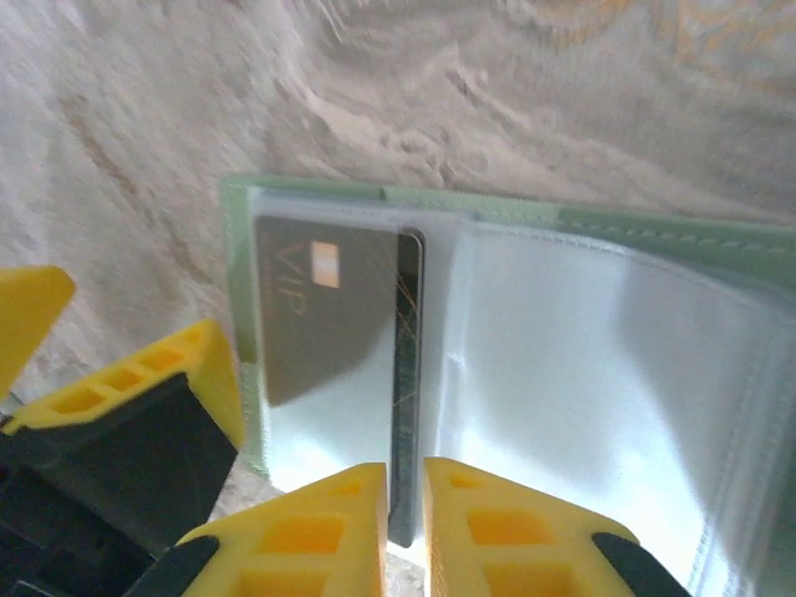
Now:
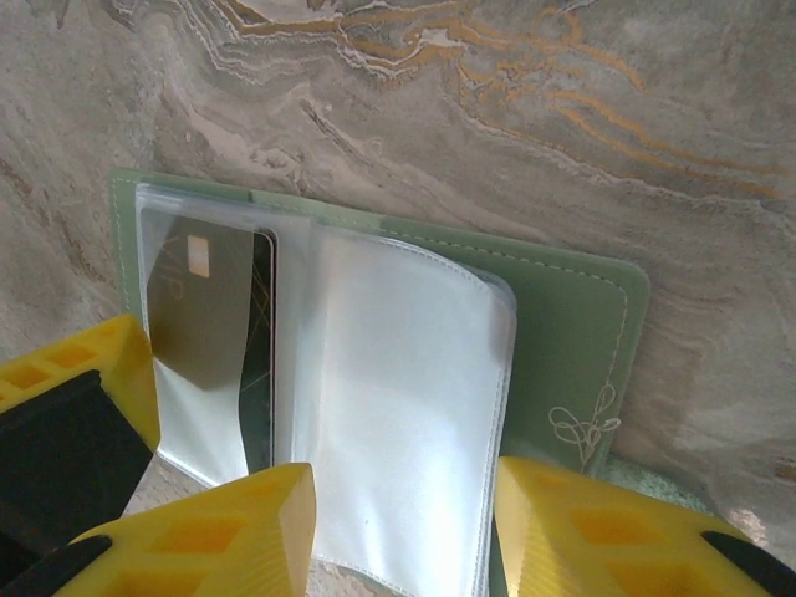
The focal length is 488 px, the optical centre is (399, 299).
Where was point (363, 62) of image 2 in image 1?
[533, 15]
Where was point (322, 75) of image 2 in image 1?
[476, 36]
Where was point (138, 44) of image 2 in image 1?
[249, 23]
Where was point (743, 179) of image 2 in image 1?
out of view
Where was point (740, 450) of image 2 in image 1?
out of view
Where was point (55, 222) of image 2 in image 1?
[161, 222]
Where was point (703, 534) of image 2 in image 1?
on the gripper
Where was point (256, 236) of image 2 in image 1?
[401, 238]
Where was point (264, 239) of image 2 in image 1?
[410, 240]
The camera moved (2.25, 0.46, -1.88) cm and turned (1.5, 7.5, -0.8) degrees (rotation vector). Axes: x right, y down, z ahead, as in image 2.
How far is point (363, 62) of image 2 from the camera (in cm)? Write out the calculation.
Same point in image 1: (533, 15)
Lens distortion: small
Without the rotation = (533, 15) rotated by (-1.5, -7.5, 0.8) degrees = (469, 41)
Disparity in x = 469 - 363 = 106 px
Pixels from centre = 469 - 399 = 70 px
Depth = (focal length * move right - pixels from centre * move ahead) / disparity = (488 * 2.25 - 70 * (-1.88)) / 106 = (1098 - (-131.6)) / 106 = 1229.6 / 106 = 11.6 cm
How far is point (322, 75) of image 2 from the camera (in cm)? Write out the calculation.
Same point in image 1: (476, 36)
Lens distortion: small
Without the rotation = (476, 36) rotated by (-1.5, -7.5, 0.8) degrees = (414, 56)
Disparity in x = 414 - 322 = 92 px
Pixels from centre = 414 - 399 = 15 px
Depth = (focal length * move right - pixels from centre * move ahead) / disparity = (488 * 2.25 - 15 * (-1.88)) / 92 = (1098 - (-28.2)) / 92 = 1126.2 / 92 = 12.2 cm
